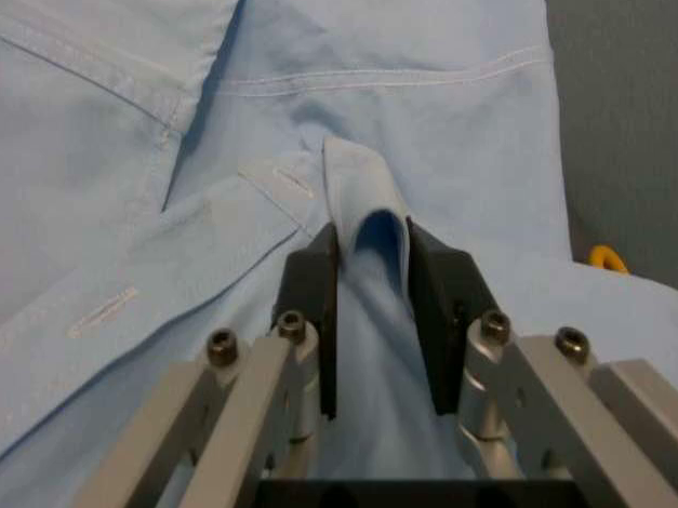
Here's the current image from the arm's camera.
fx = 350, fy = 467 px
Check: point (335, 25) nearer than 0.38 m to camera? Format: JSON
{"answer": true}
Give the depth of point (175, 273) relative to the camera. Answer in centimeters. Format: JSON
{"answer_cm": 15.4}
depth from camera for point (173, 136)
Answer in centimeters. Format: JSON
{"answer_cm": 16.9}
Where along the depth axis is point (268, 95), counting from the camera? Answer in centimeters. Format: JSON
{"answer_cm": 18.4}
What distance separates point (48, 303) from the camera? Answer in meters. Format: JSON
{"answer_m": 0.145}
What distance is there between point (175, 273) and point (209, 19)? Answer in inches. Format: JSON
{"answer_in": 3.8}
